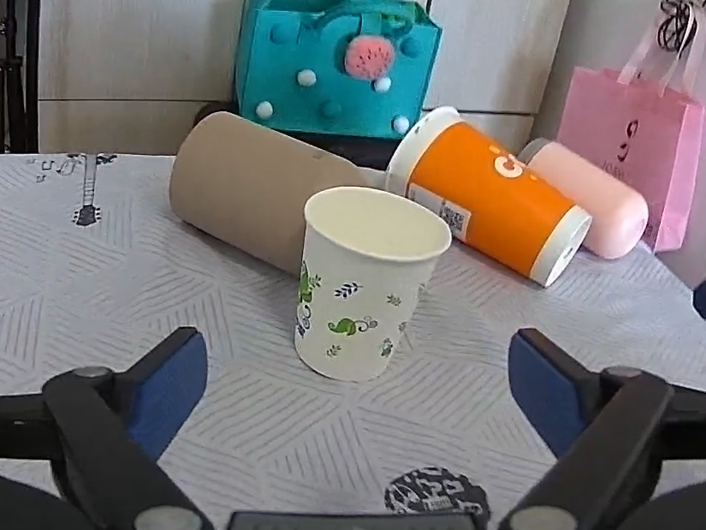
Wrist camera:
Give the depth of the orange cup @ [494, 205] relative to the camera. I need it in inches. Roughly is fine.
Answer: 17 inches
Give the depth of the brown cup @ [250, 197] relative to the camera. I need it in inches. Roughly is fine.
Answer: 14 inches
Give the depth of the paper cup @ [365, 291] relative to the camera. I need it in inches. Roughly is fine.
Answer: 11 inches
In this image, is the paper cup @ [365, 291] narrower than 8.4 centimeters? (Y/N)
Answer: Y
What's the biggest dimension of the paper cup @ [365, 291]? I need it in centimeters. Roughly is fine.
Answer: 10 centimeters
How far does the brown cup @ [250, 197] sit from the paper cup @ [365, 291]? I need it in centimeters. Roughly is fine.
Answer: 11 centimeters
